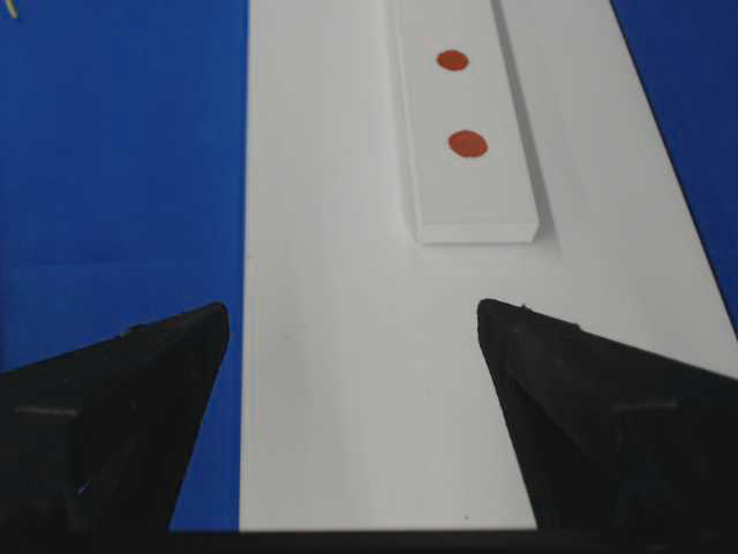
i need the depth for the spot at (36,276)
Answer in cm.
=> Estimated at 34.8cm.
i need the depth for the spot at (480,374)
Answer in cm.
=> Estimated at 32.5cm.
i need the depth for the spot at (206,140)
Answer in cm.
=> Estimated at 39.8cm.
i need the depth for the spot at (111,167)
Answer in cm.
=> Estimated at 38.5cm.
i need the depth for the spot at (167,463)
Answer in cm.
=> Estimated at 12.9cm.
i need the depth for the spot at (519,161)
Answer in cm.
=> Estimated at 37.9cm.
